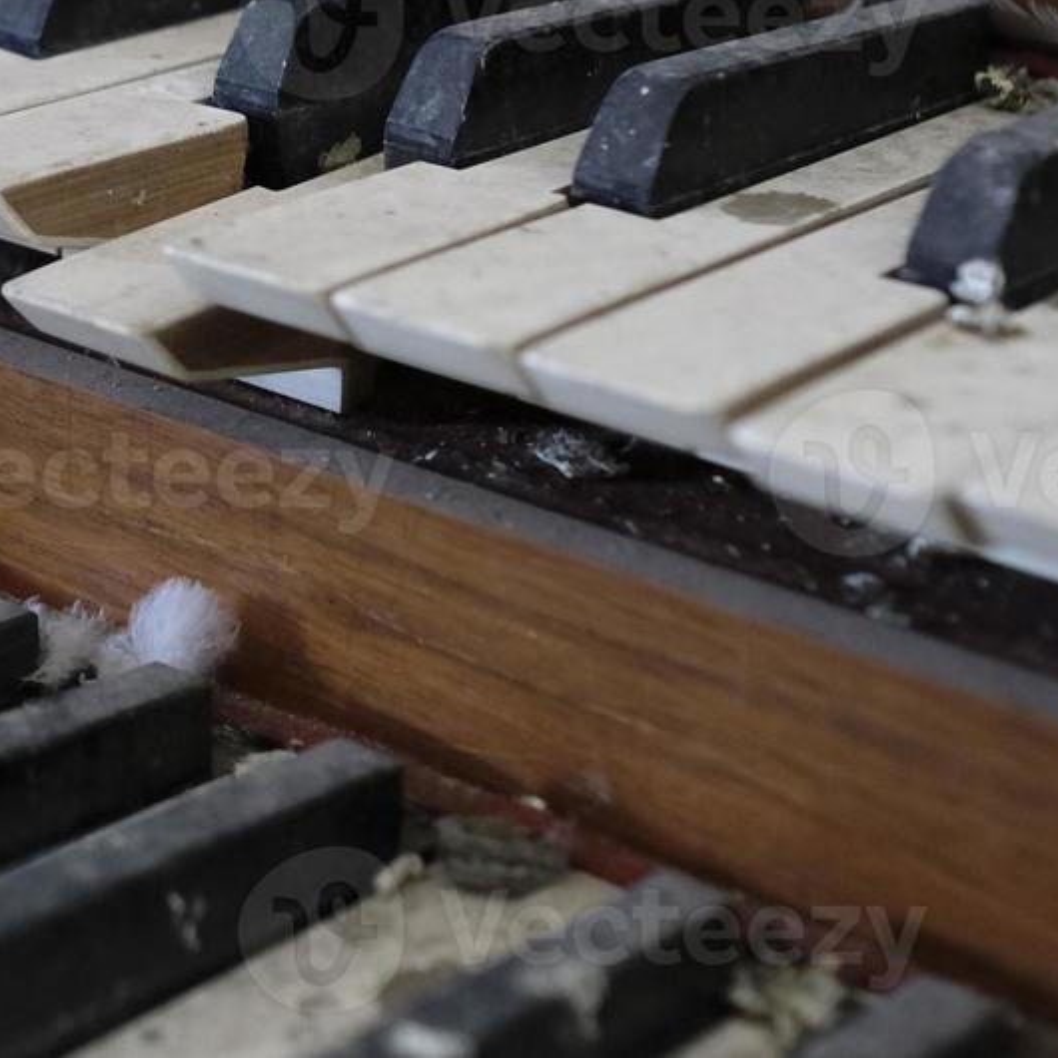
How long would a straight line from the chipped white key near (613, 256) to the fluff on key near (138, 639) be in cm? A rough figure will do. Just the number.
8
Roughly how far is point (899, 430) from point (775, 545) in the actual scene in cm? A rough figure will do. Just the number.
3
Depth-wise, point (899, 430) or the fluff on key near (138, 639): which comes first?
point (899, 430)
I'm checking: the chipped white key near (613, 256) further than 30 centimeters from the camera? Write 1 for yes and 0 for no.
1
